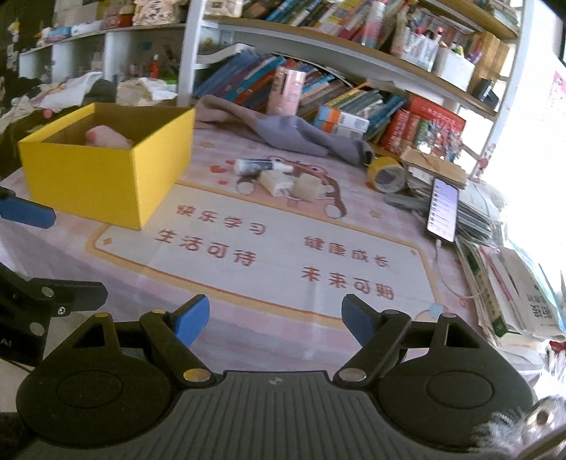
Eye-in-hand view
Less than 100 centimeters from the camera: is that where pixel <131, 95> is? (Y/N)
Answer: Y
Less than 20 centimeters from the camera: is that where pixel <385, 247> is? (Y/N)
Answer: N
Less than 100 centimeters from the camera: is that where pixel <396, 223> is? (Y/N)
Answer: Y
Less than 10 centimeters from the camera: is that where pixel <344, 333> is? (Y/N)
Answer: N
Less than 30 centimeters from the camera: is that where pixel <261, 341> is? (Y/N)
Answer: Y
